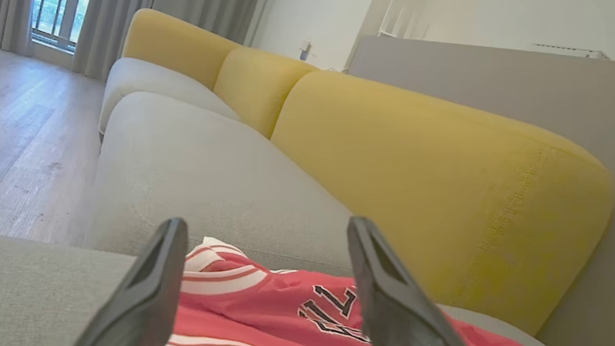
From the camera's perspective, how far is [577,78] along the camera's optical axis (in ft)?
3.387

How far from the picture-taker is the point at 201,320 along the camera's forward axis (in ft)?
0.975

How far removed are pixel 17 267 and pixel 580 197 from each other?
0.871 m

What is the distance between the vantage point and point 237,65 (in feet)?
7.726

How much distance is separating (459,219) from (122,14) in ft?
10.610

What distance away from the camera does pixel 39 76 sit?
2539 mm

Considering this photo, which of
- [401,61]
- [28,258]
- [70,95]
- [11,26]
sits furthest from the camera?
[11,26]

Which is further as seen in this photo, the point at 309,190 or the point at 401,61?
the point at 401,61

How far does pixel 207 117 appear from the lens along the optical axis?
130.9 cm

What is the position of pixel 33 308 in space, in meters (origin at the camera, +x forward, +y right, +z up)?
(0.250, -0.183, -0.090)

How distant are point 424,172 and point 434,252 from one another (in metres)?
0.181

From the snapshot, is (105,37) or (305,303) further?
(105,37)

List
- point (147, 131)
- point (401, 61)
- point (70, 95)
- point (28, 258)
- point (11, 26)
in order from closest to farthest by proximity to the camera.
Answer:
point (28, 258), point (147, 131), point (401, 61), point (70, 95), point (11, 26)

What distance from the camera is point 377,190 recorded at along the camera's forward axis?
1023mm

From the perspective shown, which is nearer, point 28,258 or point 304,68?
point 28,258

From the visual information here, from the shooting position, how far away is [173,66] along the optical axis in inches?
102.85

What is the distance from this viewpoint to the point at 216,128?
1.227m

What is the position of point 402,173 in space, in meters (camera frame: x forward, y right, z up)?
(0.972, 0.216, -0.002)

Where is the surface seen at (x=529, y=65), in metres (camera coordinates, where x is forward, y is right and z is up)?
(1.159, 0.585, 0.285)

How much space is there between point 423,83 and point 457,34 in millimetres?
474

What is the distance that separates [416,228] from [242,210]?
400 millimetres

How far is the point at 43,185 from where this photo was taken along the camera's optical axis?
120.7cm

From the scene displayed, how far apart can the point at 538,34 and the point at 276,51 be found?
67.37 inches
